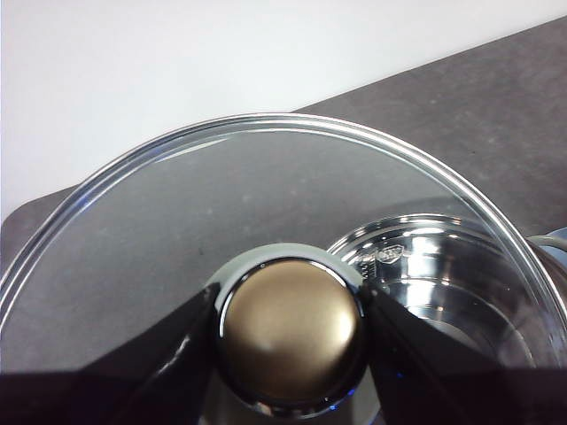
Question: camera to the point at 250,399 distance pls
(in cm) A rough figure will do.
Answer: Approximately 10cm.

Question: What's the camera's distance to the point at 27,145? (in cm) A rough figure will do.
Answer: Approximately 69cm.

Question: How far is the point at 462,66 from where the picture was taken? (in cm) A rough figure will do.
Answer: Approximately 84cm.

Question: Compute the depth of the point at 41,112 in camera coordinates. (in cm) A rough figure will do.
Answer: Approximately 67cm.

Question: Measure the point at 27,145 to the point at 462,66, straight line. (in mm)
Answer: Approximately 842mm.

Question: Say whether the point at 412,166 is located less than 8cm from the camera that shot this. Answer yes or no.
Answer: No.

